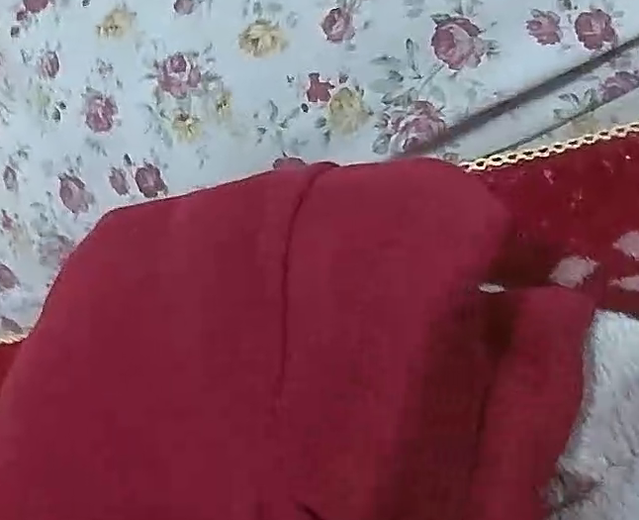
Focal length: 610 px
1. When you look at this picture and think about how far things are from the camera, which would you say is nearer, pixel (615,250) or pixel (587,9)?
Pixel (615,250)
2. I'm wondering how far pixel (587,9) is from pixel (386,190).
About 16.7 centimetres
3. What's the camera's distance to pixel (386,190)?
About 17.4 centimetres
